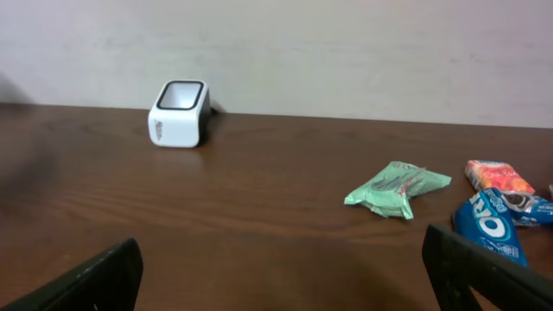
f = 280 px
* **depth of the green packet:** 36 cm.
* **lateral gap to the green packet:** Right: 16 cm.
